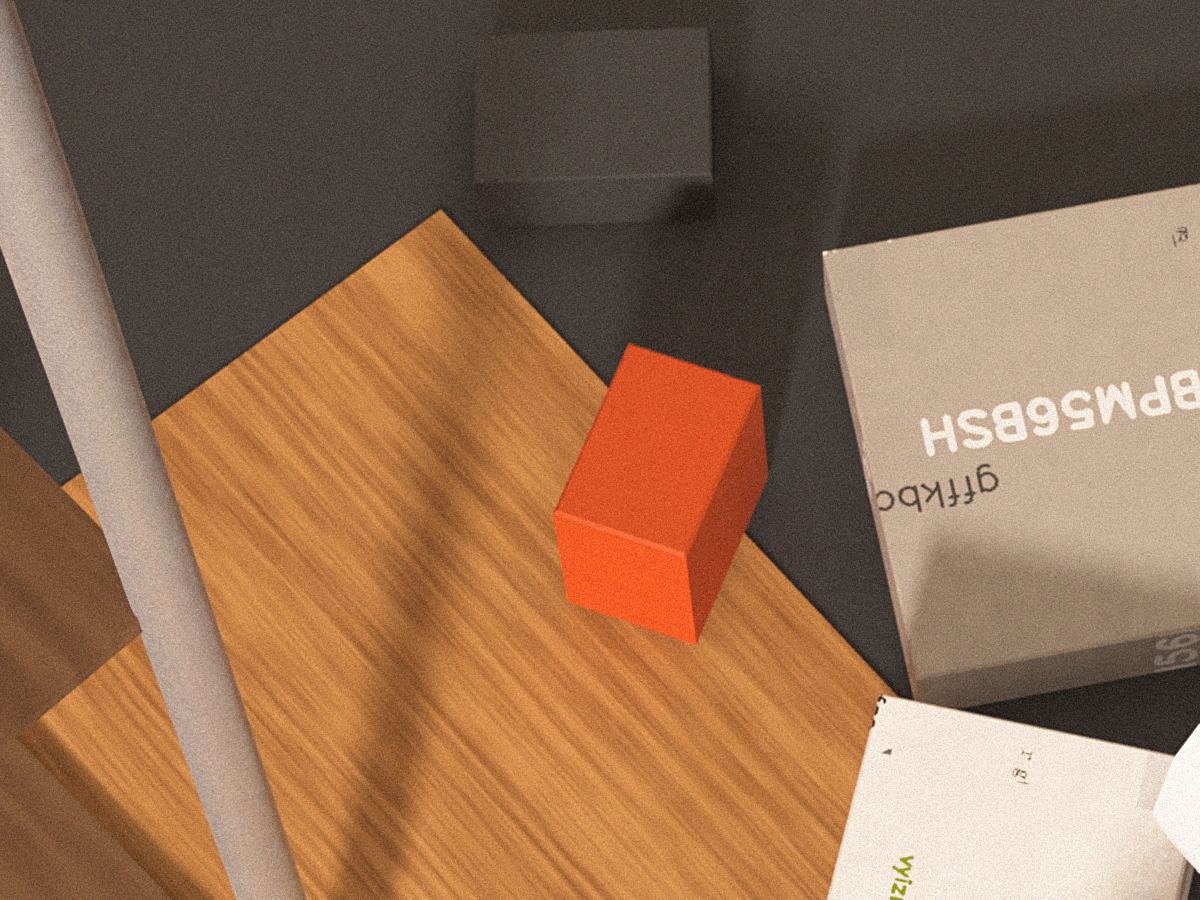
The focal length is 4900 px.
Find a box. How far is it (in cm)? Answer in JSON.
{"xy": [595, 127], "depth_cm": 144.7}
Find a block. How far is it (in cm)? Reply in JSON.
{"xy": [662, 493], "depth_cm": 135.5}
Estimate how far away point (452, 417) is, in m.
1.437
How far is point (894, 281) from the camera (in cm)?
141.9
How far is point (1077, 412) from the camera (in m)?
1.396
